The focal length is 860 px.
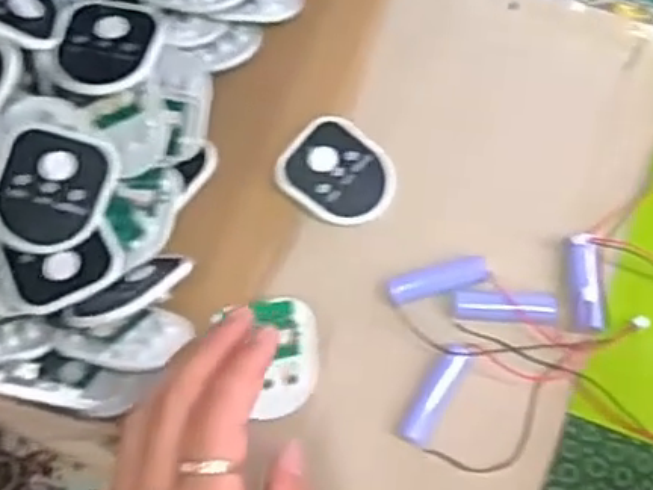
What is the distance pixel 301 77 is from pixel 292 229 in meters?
0.088

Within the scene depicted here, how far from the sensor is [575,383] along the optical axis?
411mm

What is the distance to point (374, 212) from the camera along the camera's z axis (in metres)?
0.468

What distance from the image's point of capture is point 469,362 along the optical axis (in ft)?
1.368

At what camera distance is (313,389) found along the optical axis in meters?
0.438

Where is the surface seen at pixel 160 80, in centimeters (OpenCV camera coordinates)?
(-8.2, -8.5, 46.6)

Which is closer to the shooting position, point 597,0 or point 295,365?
point 295,365

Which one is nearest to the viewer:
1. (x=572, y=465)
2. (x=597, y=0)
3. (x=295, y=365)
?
(x=572, y=465)

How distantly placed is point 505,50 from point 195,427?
27.3 cm

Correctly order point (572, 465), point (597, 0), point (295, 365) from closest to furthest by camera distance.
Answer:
point (572, 465), point (295, 365), point (597, 0)

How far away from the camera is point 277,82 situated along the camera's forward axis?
0.497 metres

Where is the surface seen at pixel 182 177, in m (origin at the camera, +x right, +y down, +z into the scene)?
(-0.072, -0.035, 0.470)

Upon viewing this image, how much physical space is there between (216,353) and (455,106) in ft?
0.666

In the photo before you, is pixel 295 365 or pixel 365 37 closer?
pixel 295 365

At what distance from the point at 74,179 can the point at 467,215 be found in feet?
0.635

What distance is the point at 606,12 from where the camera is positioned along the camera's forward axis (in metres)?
0.478

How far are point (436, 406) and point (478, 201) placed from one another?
11.6cm

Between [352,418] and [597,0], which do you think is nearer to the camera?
[352,418]

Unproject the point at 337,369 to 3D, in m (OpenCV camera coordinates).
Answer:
(0.007, 0.062, 0.444)

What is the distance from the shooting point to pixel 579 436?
1.320 ft

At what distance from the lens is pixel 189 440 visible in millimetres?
348

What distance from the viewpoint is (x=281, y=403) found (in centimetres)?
43.3

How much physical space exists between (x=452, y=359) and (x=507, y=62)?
0.180m
